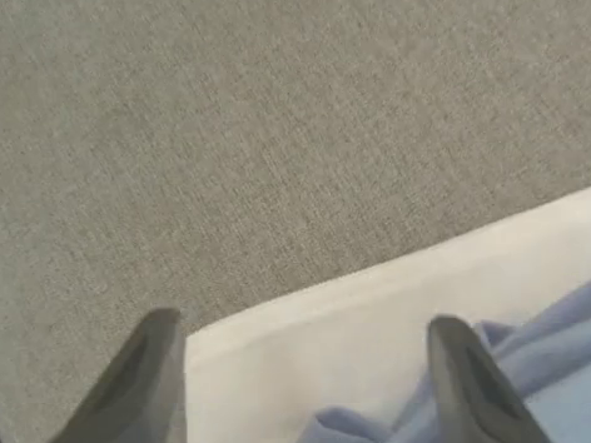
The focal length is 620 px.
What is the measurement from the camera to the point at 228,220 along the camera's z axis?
0.199 m

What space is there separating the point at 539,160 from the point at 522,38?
0.131ft

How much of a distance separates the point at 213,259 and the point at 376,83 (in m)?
0.076

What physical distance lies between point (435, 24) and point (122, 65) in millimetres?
108

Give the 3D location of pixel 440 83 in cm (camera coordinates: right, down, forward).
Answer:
(4.5, -4.2, 19.4)

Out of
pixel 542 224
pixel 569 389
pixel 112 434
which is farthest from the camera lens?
pixel 542 224

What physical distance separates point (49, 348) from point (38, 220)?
0.047 m

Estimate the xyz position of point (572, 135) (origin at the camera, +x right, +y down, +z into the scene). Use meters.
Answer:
(0.080, -0.024, 0.182)

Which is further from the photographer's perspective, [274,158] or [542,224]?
[274,158]

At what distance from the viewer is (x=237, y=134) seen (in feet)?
0.673

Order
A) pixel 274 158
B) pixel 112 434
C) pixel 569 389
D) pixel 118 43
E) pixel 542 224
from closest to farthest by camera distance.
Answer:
pixel 112 434 → pixel 569 389 → pixel 542 224 → pixel 274 158 → pixel 118 43

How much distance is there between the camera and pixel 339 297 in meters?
0.183

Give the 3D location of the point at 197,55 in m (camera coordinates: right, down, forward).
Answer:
(-0.034, -0.057, 0.216)

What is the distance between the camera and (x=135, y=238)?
0.207 meters

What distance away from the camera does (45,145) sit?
22.6cm

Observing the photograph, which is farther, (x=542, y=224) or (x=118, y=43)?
(x=118, y=43)

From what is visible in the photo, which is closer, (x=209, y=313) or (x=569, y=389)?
(x=569, y=389)

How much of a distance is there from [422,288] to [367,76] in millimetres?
70

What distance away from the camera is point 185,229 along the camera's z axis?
202mm

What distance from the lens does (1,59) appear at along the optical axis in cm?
23.9

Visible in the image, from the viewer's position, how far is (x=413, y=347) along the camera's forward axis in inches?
6.86

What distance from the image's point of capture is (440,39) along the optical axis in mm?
198

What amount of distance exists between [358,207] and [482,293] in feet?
0.146
